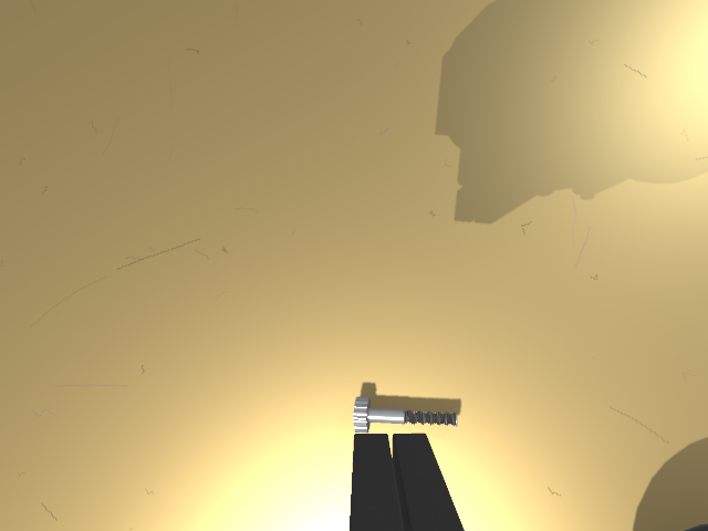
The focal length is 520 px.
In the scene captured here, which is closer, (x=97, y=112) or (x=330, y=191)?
(x=330, y=191)

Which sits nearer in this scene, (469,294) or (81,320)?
(469,294)

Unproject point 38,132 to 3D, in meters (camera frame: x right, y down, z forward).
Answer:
(-0.168, -0.071, 0.278)

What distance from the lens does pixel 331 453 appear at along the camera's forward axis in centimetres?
22.5

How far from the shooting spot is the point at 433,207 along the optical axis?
0.776ft

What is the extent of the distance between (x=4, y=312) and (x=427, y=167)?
0.221 m

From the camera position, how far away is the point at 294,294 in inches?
9.43

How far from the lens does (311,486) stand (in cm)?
22.3

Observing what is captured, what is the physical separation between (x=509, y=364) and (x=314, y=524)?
0.107m

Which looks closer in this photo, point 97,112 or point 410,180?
point 410,180

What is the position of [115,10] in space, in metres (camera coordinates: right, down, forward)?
(-0.130, -0.139, 0.284)

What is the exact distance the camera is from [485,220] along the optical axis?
232 millimetres

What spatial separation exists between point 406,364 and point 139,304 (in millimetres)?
130

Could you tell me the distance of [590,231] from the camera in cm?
22.4

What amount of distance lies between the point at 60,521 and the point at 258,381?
11.2 cm

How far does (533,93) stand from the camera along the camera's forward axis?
0.783ft

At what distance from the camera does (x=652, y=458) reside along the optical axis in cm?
20.5
